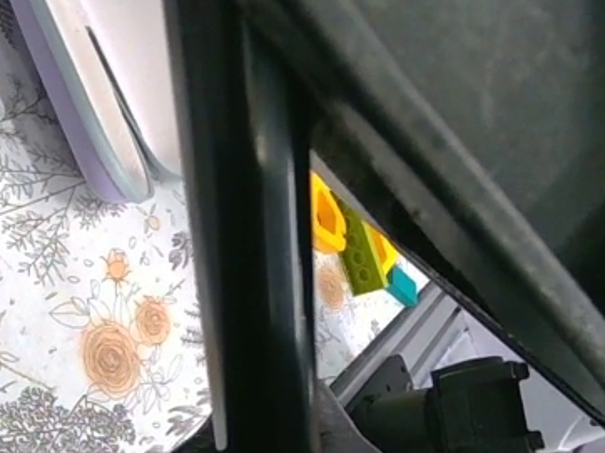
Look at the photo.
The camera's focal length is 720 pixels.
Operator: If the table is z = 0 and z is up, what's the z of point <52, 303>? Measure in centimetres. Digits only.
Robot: 0.0
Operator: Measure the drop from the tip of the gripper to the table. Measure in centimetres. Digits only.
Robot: 20.8
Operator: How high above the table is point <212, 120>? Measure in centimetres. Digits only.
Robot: 26.1
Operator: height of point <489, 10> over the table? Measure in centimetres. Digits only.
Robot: 28.2
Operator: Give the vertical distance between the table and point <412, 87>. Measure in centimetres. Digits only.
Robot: 27.5
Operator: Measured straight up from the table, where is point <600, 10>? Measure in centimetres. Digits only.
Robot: 28.8
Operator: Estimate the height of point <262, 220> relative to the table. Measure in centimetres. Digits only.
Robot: 26.2
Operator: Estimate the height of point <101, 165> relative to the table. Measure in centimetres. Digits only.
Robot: 4.1
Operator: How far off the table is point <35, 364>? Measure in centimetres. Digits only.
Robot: 0.0
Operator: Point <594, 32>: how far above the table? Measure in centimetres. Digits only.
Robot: 28.8
